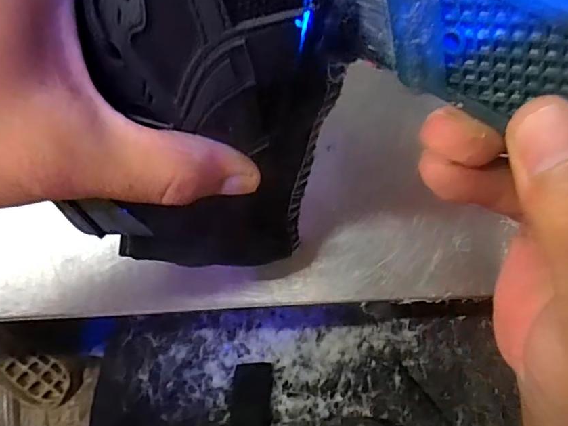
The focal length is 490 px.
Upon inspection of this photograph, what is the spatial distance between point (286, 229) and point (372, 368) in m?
0.25

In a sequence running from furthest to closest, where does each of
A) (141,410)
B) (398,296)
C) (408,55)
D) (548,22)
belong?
(141,410) > (398,296) > (408,55) > (548,22)

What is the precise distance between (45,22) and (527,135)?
126mm

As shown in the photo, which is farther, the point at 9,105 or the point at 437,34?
the point at 9,105

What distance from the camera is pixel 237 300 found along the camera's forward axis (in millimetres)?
325

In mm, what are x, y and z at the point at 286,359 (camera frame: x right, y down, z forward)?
(5, 135, 447)

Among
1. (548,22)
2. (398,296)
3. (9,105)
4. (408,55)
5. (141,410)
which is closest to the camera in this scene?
(548,22)

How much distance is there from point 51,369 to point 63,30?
25.52 inches

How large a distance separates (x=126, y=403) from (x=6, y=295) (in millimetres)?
132

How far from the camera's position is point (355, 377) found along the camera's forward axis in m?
0.43

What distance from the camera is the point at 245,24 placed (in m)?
0.13

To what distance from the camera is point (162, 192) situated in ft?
0.55

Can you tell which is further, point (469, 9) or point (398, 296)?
point (398, 296)

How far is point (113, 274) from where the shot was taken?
33.6cm

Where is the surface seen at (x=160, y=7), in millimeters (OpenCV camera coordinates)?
(-29, -52, 143)

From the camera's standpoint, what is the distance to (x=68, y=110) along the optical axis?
0.16 m

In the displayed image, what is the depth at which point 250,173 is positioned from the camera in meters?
0.18

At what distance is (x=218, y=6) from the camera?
0.424 ft

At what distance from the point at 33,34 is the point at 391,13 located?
93 millimetres

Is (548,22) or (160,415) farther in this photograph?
(160,415)

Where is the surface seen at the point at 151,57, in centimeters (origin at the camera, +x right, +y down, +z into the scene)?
(-3.5, -4.3, 15.6)

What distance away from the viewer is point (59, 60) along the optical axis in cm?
15.5

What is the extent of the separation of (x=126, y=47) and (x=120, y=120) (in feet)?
0.07
